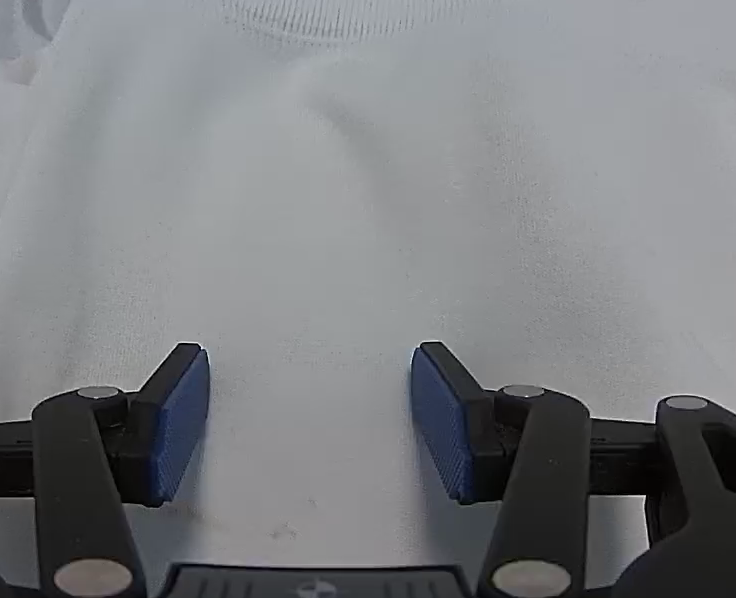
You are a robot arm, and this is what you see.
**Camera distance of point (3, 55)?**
Roughly 21.4 centimeters.

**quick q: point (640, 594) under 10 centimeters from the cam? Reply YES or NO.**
YES

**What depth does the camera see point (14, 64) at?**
It's about 21.0 centimeters away.

